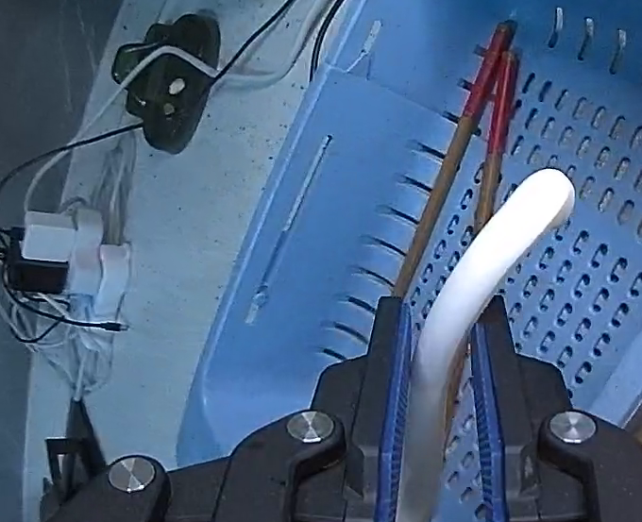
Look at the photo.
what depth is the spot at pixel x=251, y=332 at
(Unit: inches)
Maybe 11.7 in.
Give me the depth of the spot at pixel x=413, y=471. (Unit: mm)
The camera is 136 mm from the spot at pixel x=413, y=471.
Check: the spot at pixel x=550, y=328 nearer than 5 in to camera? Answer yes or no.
No.
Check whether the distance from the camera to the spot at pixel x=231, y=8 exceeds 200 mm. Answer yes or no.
Yes.
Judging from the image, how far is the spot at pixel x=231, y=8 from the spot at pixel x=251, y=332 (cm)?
Looks like 31.9 cm.
